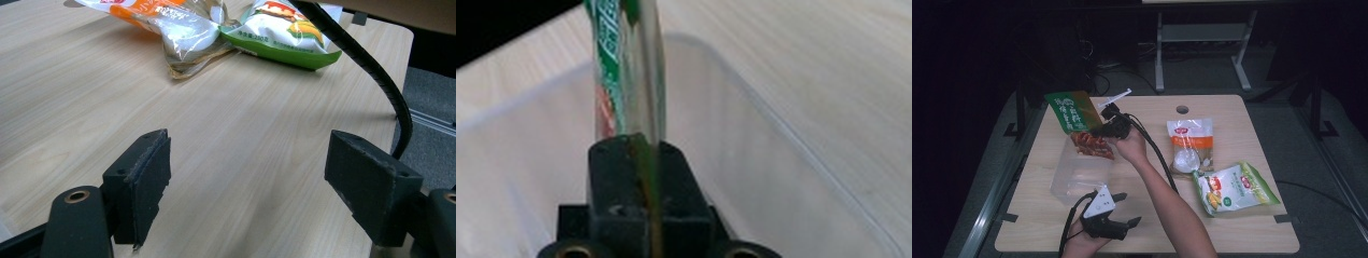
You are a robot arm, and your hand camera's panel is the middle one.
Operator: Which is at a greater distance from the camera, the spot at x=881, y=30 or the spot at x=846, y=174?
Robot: the spot at x=881, y=30
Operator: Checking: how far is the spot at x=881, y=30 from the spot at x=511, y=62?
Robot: approximately 23.6 cm
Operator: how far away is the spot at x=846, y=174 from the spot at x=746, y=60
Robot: approximately 9.4 cm
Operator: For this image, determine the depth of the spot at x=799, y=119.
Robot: approximately 28.9 cm
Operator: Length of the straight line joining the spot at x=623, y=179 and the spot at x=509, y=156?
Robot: approximately 13.5 cm
